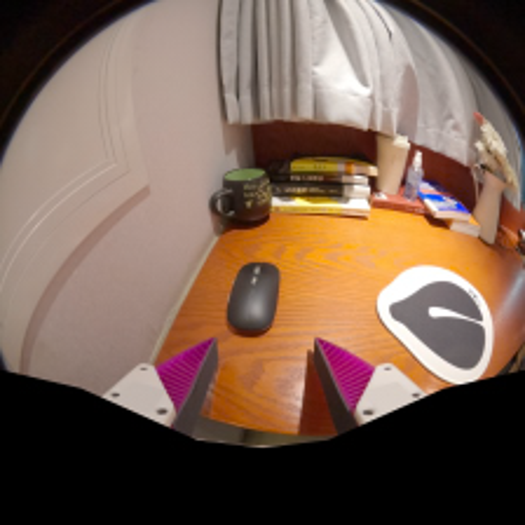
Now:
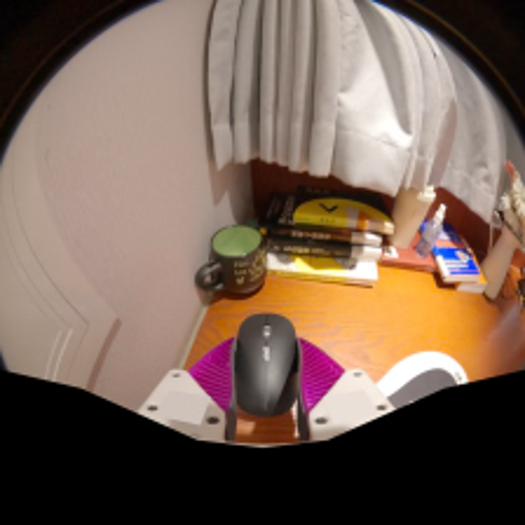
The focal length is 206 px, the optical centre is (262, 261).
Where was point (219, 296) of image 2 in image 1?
[229, 227]
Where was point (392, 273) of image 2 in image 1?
[385, 212]
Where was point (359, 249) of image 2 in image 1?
[350, 187]
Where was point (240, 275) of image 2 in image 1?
[248, 197]
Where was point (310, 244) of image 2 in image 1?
[307, 185]
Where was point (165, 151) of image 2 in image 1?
[195, 99]
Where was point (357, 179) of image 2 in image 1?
[333, 118]
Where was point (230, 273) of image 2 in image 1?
[240, 196]
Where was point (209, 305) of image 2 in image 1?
[220, 235]
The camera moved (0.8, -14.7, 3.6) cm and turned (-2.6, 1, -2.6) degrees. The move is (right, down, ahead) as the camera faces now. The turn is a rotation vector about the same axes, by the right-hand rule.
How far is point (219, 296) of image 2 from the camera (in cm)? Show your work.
Match in image 1: (229, 227)
Lens distortion: small
With the camera's turn undone = (229, 227) rotated by (2.6, -1, 2.6) degrees = (227, 216)
Parallax in y = 216 - 296 = -80 px
Pixels from centre = 216 - 261 = -45 px
Depth = (focal length × move down - pixels from centre × move ahead) / parallax = (206 × (-14.7) - (-45) × 3.6) / (-80) = (-3028.2 - (-162)) / (-80) = -2866.2 / (-80) = 35.8 cm
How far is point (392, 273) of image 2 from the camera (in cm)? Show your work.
Match in image 1: (385, 212)
Lens distortion: too large to triangulate
Estimated depth ≈ 37.5 cm
